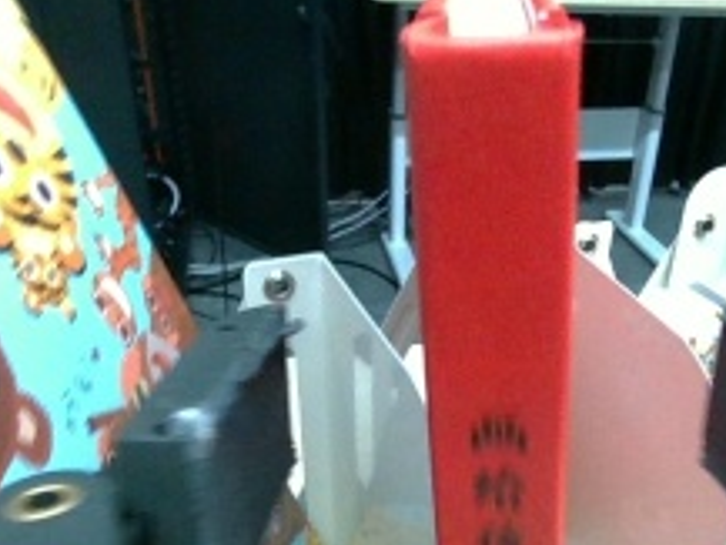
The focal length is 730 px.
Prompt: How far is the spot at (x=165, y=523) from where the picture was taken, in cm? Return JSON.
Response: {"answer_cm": 6.6}

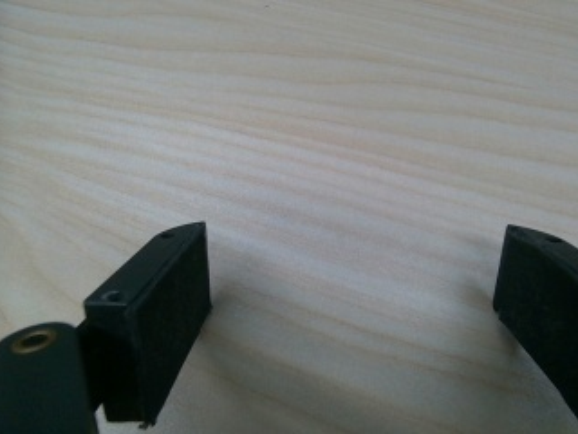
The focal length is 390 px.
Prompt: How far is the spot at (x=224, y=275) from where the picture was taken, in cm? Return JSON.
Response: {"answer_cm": 10.8}

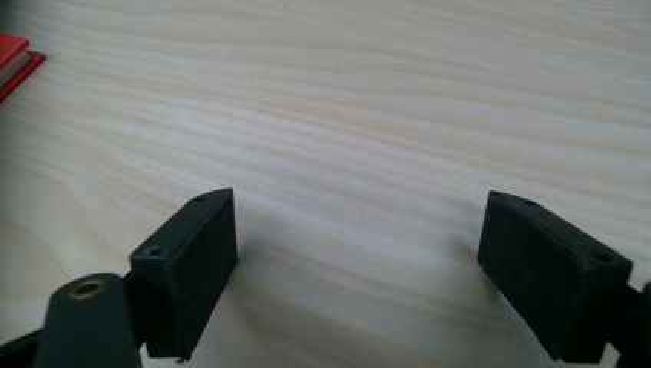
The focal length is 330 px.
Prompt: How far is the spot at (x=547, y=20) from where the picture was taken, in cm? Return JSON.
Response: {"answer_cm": 16.1}

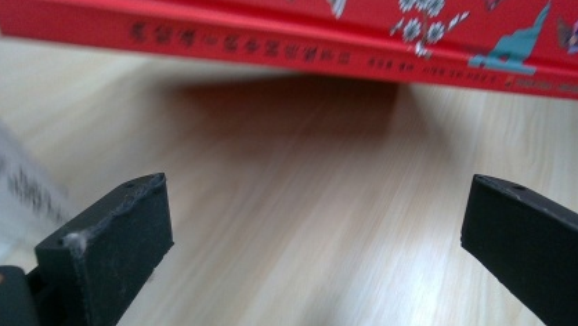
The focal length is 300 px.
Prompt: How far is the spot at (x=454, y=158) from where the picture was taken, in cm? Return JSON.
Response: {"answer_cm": 22.4}

